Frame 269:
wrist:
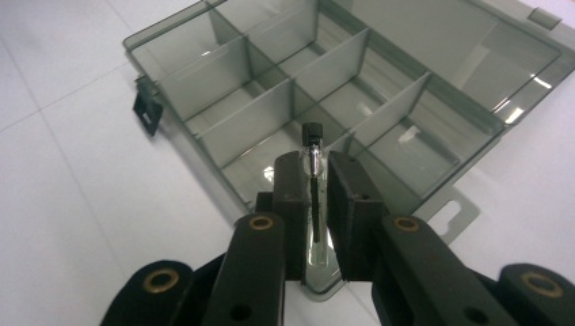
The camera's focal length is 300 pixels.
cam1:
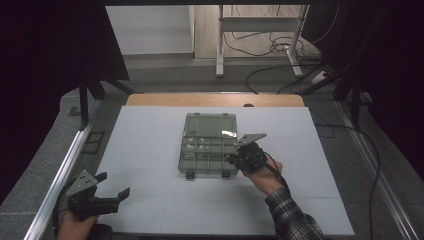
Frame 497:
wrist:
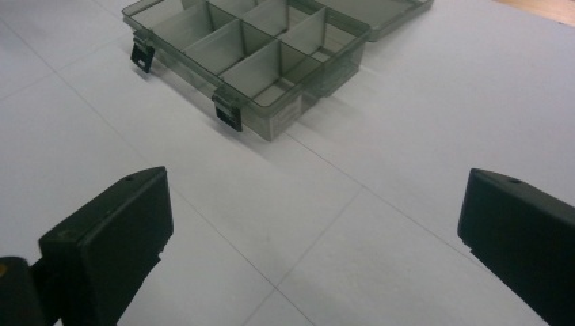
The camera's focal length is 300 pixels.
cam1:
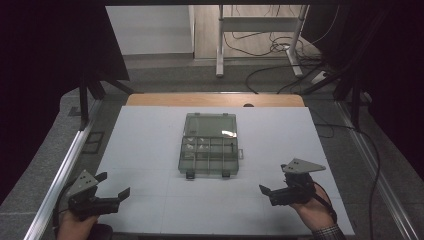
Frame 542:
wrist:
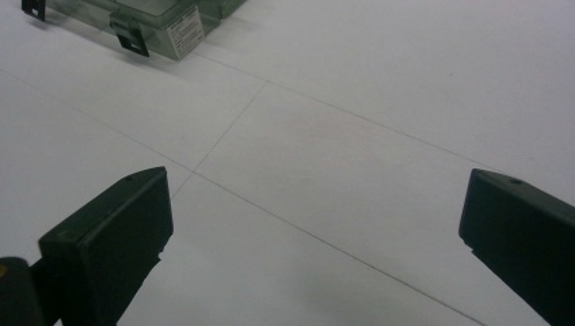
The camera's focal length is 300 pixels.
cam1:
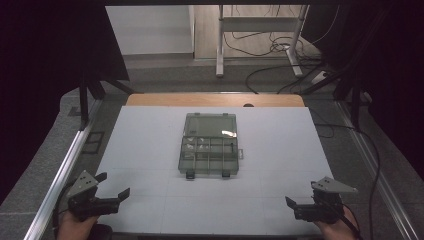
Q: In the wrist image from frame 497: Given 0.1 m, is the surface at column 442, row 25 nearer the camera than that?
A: no
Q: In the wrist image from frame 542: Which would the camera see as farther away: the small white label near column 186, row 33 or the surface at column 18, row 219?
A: the small white label near column 186, row 33
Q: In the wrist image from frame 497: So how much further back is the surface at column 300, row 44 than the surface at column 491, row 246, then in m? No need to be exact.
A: 0.19 m
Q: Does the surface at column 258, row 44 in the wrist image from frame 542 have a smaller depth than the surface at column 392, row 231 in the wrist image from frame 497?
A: no
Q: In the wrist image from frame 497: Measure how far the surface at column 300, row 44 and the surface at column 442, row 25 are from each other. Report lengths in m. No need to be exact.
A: 0.17 m
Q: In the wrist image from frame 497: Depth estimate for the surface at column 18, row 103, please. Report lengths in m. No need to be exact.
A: 0.27 m
